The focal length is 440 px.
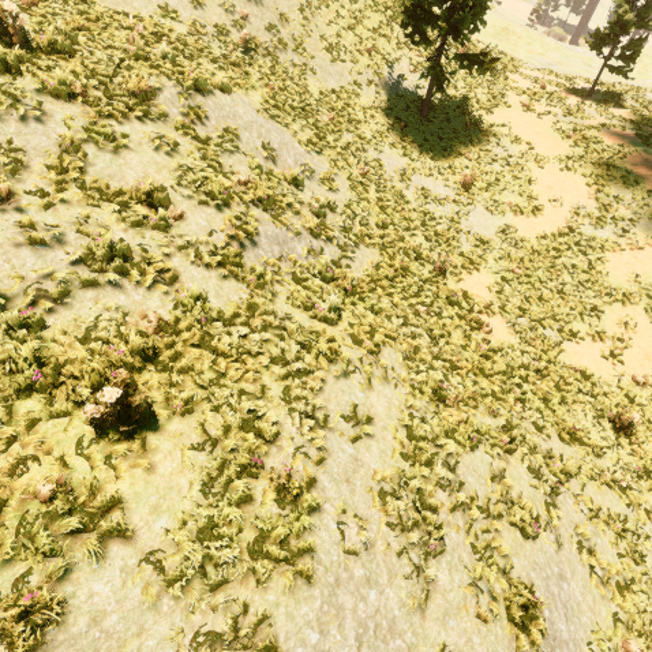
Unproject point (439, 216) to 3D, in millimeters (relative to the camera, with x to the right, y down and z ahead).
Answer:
(4560, -4313, 17017)

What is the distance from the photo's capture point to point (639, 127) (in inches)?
849

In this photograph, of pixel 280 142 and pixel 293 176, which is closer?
pixel 293 176

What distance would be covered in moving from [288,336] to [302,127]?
10207 millimetres

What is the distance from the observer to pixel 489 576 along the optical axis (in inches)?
268

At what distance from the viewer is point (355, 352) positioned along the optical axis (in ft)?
28.9

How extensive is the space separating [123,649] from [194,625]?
0.65 meters

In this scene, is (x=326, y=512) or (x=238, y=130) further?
(x=238, y=130)

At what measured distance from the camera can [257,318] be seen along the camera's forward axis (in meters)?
8.07

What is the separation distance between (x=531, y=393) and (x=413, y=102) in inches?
656

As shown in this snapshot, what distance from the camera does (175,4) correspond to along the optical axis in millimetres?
15981

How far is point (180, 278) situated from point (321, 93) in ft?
47.1

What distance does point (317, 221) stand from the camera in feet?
39.9

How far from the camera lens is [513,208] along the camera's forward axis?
1770 cm

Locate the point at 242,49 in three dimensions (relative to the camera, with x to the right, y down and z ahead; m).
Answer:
(-3.05, -10.36, 17.02)

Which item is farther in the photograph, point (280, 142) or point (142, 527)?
point (280, 142)

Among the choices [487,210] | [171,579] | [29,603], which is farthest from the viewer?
[487,210]

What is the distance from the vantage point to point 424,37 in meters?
19.5

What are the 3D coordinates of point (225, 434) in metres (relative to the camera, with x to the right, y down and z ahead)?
(-1.32, 1.47, 5.98)

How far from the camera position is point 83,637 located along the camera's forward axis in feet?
13.7

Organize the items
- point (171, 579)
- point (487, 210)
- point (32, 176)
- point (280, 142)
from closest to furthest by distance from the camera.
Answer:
point (171, 579)
point (32, 176)
point (280, 142)
point (487, 210)

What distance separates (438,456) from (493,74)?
61.5 ft

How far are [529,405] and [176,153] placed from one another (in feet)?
34.9
